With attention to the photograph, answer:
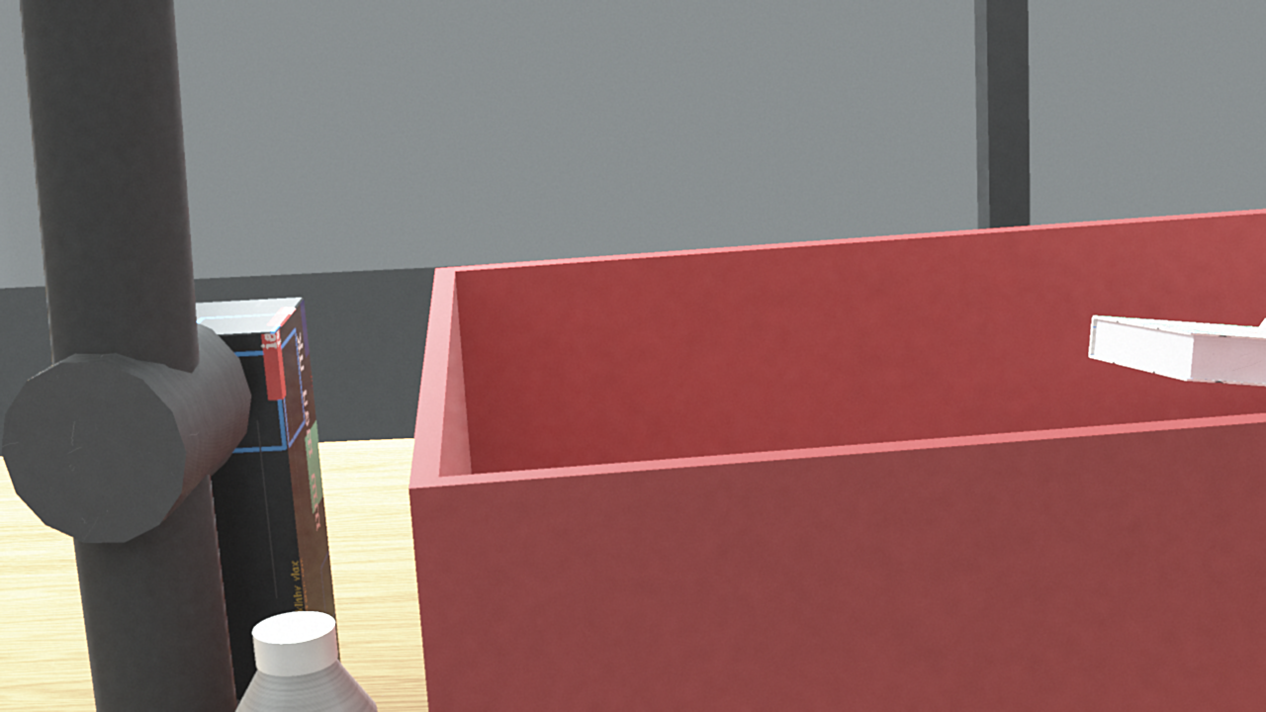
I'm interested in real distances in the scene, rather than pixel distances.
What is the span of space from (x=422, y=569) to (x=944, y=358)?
0.481m

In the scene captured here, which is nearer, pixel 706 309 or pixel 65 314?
pixel 65 314

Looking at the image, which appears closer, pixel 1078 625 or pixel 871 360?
pixel 1078 625

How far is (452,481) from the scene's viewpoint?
719mm

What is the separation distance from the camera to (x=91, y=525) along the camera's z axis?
0.771m

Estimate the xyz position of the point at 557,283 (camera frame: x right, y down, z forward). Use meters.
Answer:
(-0.042, -0.040, 1.097)

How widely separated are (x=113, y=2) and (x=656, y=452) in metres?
0.479

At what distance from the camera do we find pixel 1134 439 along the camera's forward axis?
0.730 m

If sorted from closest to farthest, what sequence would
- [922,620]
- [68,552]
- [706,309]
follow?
[922,620] → [706,309] → [68,552]

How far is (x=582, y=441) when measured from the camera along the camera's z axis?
1.120m

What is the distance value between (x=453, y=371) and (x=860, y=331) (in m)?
0.269

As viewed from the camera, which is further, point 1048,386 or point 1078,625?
point 1048,386

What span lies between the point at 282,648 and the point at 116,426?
0.115 m

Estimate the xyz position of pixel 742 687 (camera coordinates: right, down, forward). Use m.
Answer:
(0.041, 0.125, 0.742)

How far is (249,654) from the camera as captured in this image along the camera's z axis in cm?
89.2

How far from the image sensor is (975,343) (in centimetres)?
112.3

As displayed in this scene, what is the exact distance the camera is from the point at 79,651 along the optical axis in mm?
1035

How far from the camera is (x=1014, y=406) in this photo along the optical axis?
3.720ft

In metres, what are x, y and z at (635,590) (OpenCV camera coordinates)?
(0.001, 0.087, 0.730)

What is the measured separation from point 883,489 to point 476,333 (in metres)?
0.419

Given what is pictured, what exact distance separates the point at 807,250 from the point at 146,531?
17.69 inches

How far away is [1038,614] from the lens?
74.4 cm

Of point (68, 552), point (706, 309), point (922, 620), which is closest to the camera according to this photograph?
point (922, 620)
